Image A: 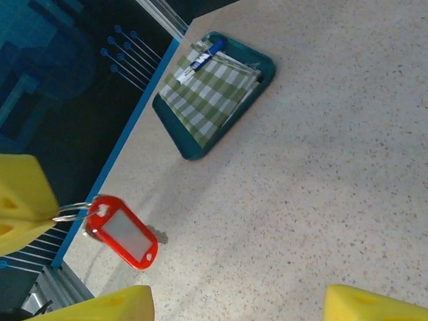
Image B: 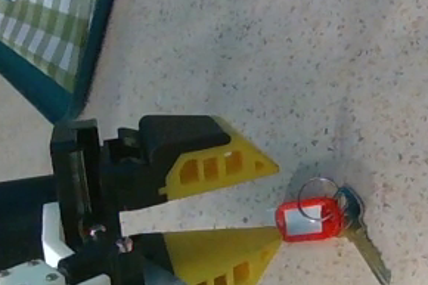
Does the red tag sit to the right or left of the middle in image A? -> left
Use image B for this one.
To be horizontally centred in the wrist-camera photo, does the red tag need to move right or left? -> left
